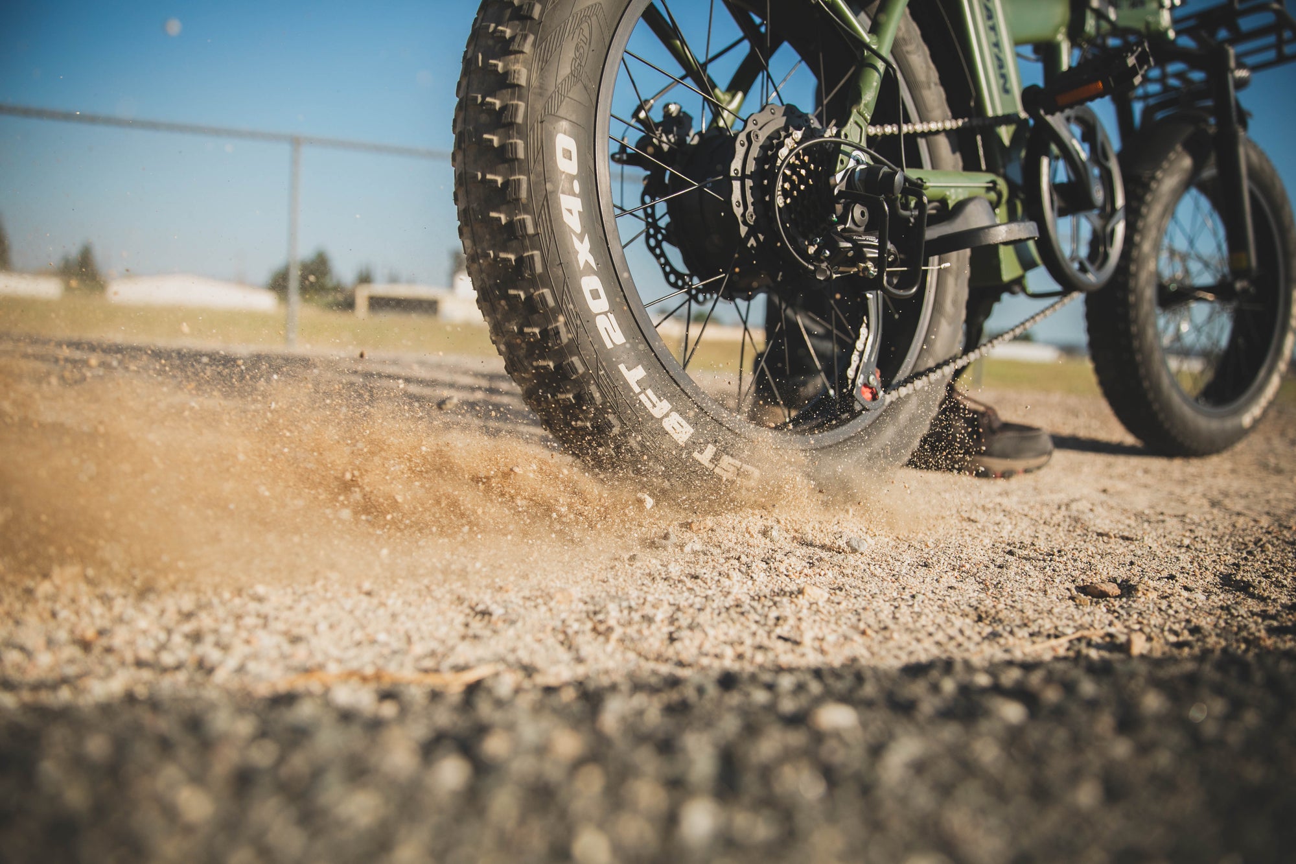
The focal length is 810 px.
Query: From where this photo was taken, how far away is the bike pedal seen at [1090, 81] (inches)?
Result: 28.8 inches.
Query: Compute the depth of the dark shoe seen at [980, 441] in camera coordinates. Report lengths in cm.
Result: 84.9 centimeters.
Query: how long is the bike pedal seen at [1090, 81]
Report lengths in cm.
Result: 12.3 centimeters.
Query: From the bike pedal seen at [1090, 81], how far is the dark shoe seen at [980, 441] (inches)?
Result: 13.8 inches.
